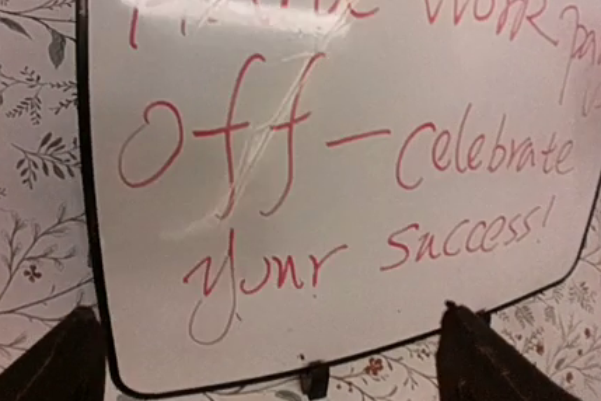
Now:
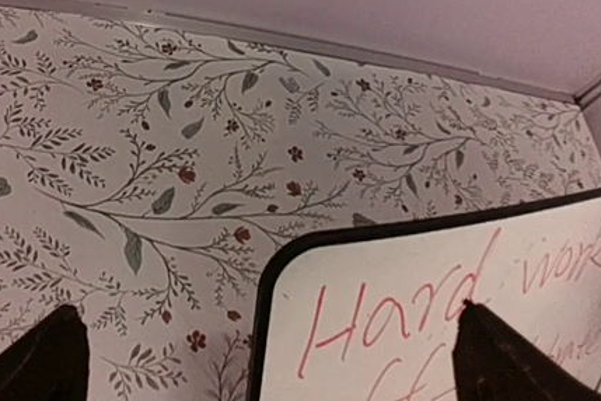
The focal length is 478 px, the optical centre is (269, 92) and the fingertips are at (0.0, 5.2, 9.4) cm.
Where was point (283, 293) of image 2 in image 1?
out of view
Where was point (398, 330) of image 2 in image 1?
[250, 9]
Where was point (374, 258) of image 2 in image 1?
out of view
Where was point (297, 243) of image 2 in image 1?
out of view
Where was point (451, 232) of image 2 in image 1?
out of view
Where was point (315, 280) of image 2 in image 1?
out of view
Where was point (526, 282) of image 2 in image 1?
[429, 6]
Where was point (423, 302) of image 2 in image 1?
out of view
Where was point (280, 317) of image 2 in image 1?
out of view
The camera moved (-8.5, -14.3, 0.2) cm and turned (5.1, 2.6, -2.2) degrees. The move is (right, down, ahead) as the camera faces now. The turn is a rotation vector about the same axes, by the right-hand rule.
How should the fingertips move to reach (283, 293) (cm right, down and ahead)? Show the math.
In image 1: out of view, so can't triangulate
Depth by eye ≈ 19.1 cm
Right of the camera ≈ 0.6 cm
Down from the camera ≈ 8.6 cm
Offset = (right, down, depth) − fingertips = (0.6, 8.6, 19.1) − (0.0, 5.2, 9.4) = (0.6, 3.4, 9.7) cm
Would closing now pinch that exact spot? no
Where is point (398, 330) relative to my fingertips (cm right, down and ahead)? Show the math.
In image 1: (250, 9)
Lens distortion: too large to triangulate
Depth by eye ≈ 22.1 cm
Right of the camera ≈ 6.7 cm
Down from the camera ≈ 12.3 cm
Offset = (right, down, depth) − fingertips = (6.7, 12.3, 22.1) − (0.0, 5.2, 9.4) = (6.7, 7.1, 12.7) cm
Would closing now pinch that exact spot? no
